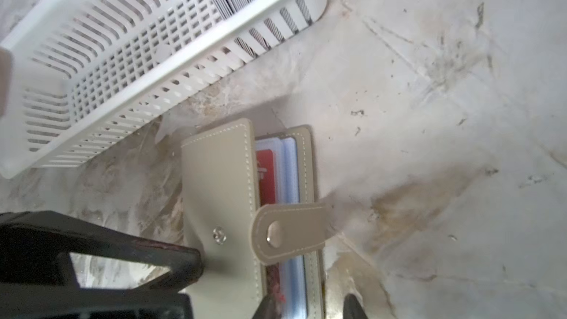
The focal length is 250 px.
- How would you describe where the card holder at x=218, y=186 is, relative to the fingers, on all three gripper axes (cm)? Reply in plain English.
- Relative to the gripper's fingertips, the card holder at x=218, y=186 is positioned 4.8 centimeters to the left, 2.4 centimeters up and 4.6 centimeters forward.
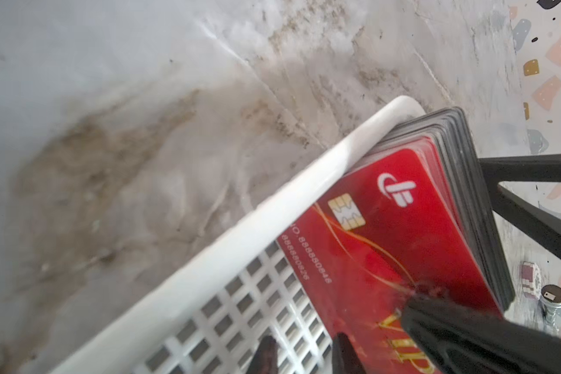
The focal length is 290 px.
- How would you describe where the credit cards at x=403, y=238 is, relative to the fingers, on all three gripper axes (cm)? Reply in plain English.
- Relative to the gripper's fingertips, the credit cards at x=403, y=238 are positioned 3.1 centimeters to the right, 3.3 centimeters up and 1.2 centimeters forward.
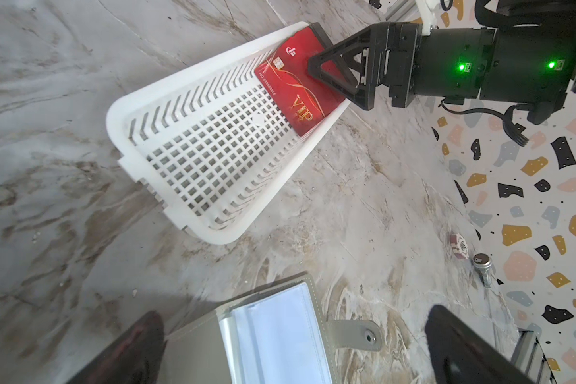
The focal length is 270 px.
- How would you describe where the perforated basket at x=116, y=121 is, relative to the fingers, on all three gripper axes (cm)? Reply in plain English.
- Relative to the gripper's fingertips, the perforated basket is positioned 10.0 centimeters to the left, 4.4 centimeters up and 8.4 centimeters forward.
